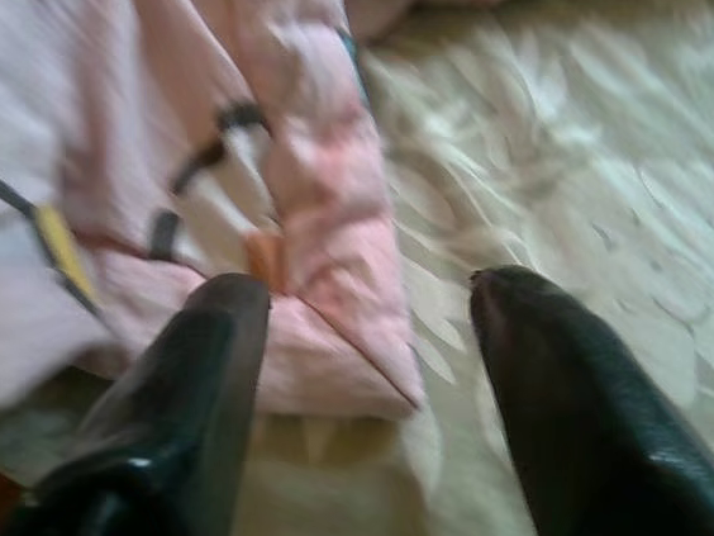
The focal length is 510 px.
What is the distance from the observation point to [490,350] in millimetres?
97

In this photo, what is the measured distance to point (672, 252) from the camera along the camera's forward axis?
21.4cm

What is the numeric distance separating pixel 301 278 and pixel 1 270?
0.09 m

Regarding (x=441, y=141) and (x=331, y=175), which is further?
(x=441, y=141)

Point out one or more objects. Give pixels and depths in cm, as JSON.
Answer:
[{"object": "floral sheet", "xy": [576, 166], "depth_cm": 22.5}]

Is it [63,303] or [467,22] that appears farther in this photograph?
[467,22]

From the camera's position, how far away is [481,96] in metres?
0.23

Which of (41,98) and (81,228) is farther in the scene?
(81,228)

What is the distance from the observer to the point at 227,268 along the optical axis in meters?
0.18

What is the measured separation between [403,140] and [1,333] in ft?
0.52

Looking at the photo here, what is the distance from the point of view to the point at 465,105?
0.23m

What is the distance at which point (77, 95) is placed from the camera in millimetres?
157

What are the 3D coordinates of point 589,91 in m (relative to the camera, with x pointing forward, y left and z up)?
(0.243, -0.111, 0.084)

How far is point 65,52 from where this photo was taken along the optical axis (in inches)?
6.08

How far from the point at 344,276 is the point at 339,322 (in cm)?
1.6

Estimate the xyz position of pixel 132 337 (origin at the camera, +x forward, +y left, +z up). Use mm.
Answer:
(155, 70, -22)

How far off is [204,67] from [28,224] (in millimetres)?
87

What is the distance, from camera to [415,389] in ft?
0.55
